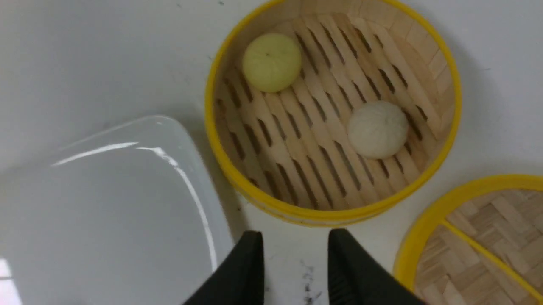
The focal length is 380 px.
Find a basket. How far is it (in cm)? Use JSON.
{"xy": [376, 53], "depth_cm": 39.3}
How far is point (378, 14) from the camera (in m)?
0.377
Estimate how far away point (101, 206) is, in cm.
37.0
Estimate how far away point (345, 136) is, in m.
0.367
